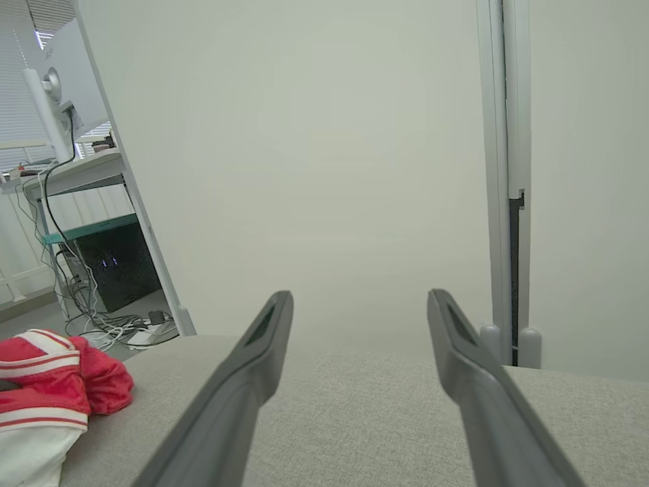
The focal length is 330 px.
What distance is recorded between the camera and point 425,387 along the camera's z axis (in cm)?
33.3

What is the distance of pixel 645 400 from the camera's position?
25.6 cm

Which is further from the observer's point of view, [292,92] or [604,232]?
[292,92]

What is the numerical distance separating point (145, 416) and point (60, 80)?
4.104 ft

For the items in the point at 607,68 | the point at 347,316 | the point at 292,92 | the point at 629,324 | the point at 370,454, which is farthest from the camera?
the point at 347,316

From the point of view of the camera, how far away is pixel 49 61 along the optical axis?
114.1cm

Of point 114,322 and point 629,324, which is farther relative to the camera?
point 114,322

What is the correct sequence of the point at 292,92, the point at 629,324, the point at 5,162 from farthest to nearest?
the point at 5,162 → the point at 292,92 → the point at 629,324

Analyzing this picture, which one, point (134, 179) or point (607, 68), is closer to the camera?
point (607, 68)

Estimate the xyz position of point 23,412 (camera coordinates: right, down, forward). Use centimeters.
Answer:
(-28.4, 15.9, 32.7)

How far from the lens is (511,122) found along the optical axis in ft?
1.67

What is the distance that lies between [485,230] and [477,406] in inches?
22.52

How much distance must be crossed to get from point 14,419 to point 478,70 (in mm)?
718

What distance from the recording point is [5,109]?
6.251 feet

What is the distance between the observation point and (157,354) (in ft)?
1.84

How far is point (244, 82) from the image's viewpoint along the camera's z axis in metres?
0.74

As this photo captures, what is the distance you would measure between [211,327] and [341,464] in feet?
2.87

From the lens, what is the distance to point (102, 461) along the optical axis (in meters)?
0.33

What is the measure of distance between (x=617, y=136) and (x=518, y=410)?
56.7cm

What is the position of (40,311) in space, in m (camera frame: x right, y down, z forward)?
(-1.605, 0.386, 1.992)

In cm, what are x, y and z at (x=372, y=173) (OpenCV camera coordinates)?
(9.4, -13.7, 65.6)

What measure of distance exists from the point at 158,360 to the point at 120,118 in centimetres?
75.5

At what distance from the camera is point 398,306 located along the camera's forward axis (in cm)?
71.4
